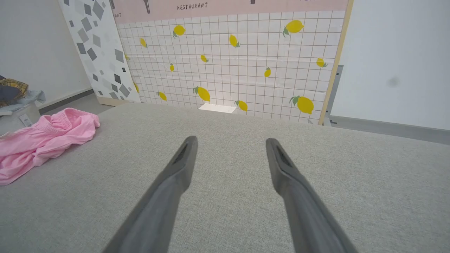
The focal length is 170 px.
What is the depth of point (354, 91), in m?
0.91
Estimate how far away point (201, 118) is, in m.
0.47
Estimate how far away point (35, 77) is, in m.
1.41
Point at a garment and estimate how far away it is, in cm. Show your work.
Position in the image: (42, 141)
Edge pixels: (34, 123), (53, 158)
Size in the image = √((53 - 34)² + (158 - 123)²) = 40 px
Real size ≈ 8.5 cm
Distance from the camera = focal length × real size / size in the image = 170 × 8.5 / 40 = 36.1 cm
